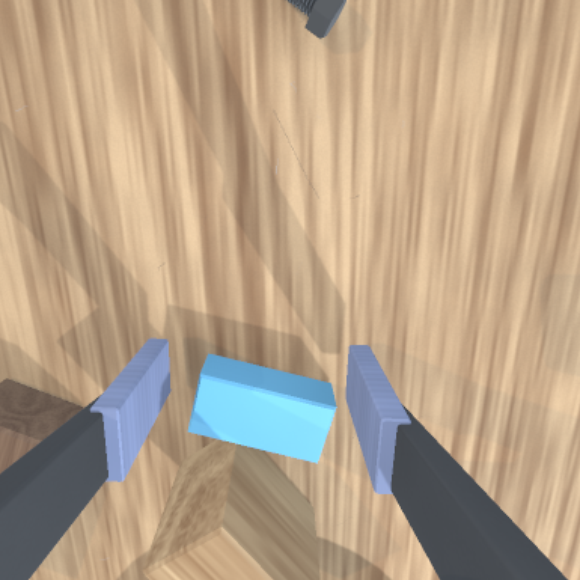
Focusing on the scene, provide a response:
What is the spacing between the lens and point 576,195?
0.121m

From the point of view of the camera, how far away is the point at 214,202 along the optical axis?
11.8 centimetres

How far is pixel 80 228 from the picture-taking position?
0.120 meters

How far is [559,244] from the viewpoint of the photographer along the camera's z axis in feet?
0.418

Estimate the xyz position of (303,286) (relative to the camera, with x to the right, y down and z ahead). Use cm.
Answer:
(0.5, -0.3, 13.2)

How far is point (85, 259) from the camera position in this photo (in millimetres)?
125

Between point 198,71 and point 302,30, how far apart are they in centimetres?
3.9

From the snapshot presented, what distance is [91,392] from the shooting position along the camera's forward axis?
149 mm

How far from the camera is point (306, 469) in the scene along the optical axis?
0.166 metres

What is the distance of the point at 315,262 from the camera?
128 mm

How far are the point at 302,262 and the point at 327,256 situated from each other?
1.1cm

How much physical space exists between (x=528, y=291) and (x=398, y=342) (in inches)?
2.13

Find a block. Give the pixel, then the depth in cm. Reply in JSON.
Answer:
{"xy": [262, 409], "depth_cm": 13.3}

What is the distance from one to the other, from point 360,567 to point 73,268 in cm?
20.5

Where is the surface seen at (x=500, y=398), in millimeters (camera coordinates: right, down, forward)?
(90, 44, 153)
